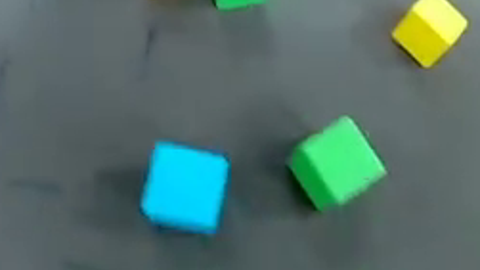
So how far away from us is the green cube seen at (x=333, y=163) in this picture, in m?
0.175 metres
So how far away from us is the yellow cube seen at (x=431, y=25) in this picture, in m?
0.204 metres
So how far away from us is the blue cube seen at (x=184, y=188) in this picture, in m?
0.166 metres
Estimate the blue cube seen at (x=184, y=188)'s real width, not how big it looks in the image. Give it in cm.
3.2 centimetres
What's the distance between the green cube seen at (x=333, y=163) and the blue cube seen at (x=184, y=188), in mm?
66 millimetres
